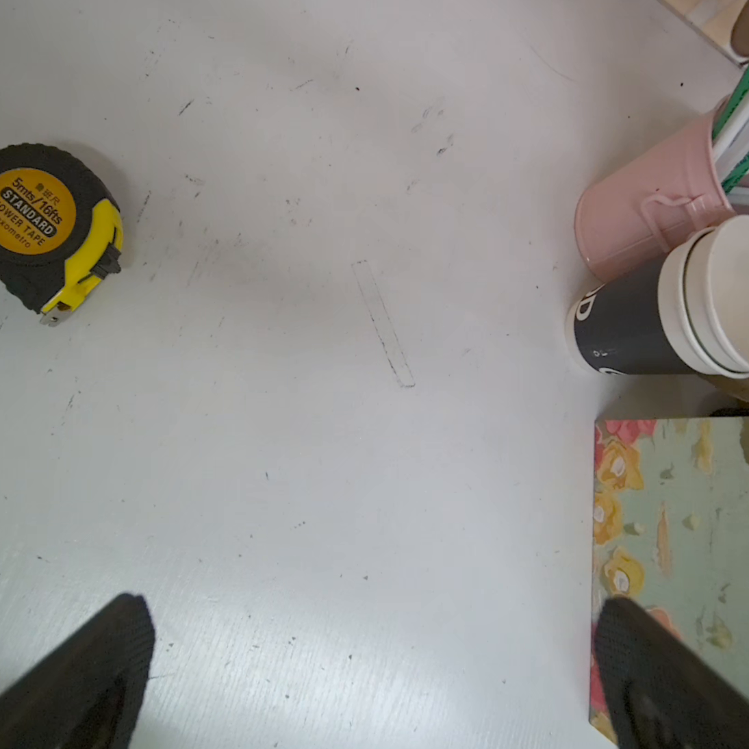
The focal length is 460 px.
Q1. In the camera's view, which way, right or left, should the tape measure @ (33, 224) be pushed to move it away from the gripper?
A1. Left.

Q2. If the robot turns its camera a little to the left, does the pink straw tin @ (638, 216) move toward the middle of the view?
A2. No.

